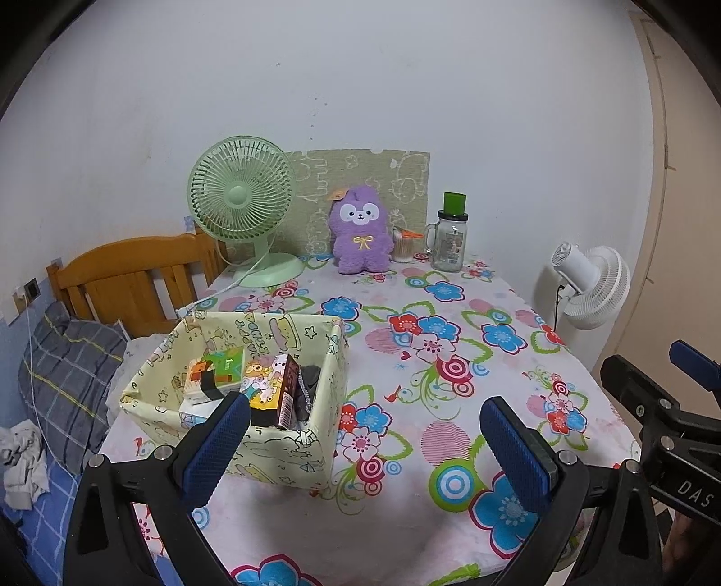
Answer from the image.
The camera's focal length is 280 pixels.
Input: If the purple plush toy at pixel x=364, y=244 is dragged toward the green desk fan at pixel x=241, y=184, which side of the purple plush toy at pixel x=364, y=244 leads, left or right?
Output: left
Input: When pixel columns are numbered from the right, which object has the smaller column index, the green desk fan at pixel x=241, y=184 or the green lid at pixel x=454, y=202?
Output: the green lid
